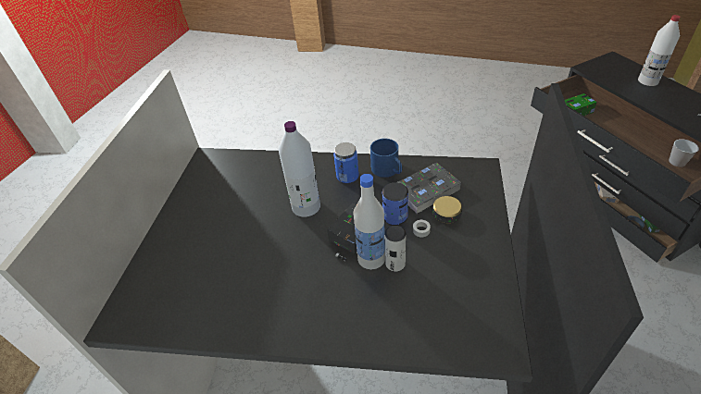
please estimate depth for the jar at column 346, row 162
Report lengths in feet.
4.6 feet
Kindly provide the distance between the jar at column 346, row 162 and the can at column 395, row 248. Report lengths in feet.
1.2 feet
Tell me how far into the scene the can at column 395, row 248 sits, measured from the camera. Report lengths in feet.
3.8 feet
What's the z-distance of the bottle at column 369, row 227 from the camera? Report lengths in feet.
3.6 feet
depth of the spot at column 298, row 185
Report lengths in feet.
4.2 feet
